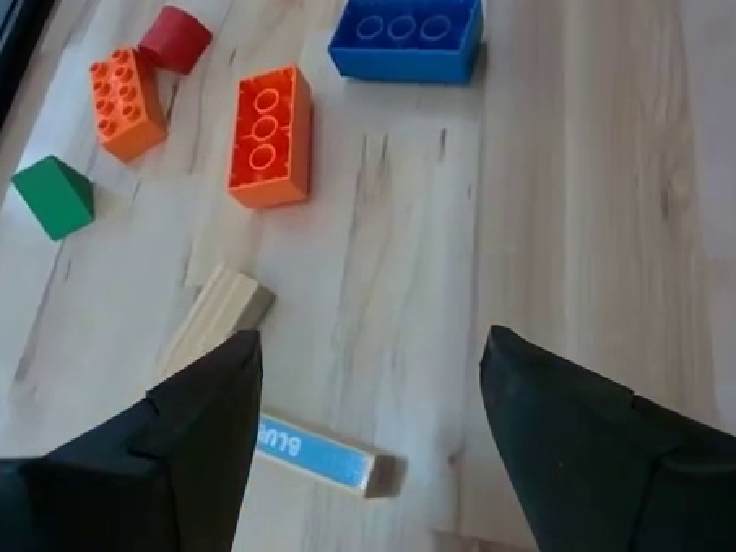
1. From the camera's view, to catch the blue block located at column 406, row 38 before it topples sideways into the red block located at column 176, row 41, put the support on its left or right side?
Left.
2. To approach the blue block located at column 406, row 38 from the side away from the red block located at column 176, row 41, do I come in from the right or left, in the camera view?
Right.
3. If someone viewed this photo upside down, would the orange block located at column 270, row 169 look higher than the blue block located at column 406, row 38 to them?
Yes.
